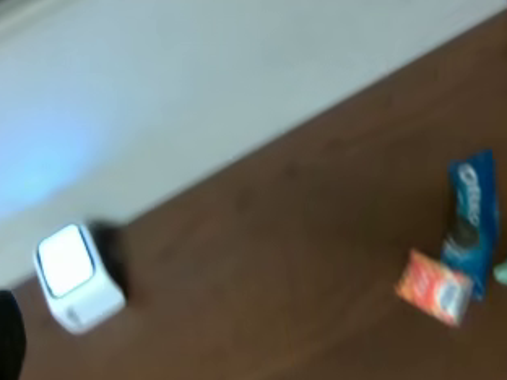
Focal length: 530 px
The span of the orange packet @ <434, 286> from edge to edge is 70 millimeters.
